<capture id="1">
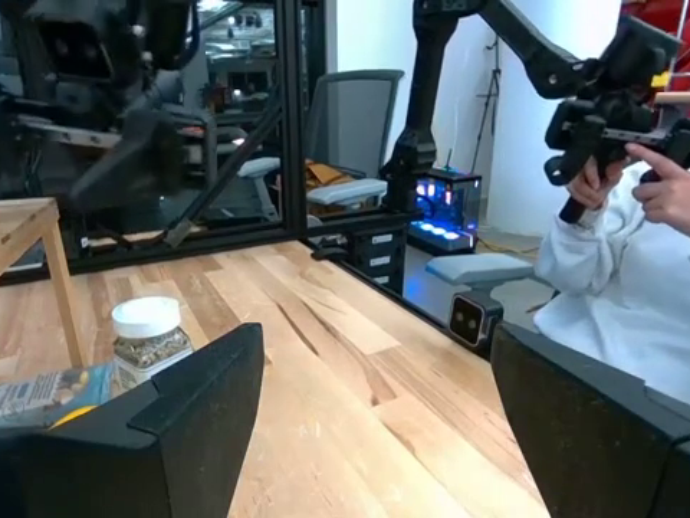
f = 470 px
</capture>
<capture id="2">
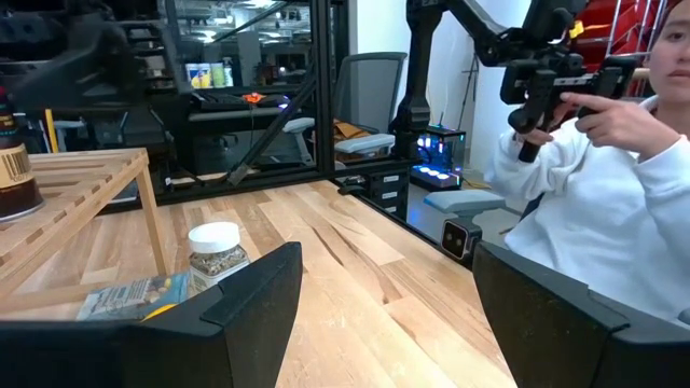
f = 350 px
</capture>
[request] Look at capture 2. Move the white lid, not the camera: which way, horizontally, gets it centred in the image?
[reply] Right.
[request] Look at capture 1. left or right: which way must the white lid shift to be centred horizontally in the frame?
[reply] Right.
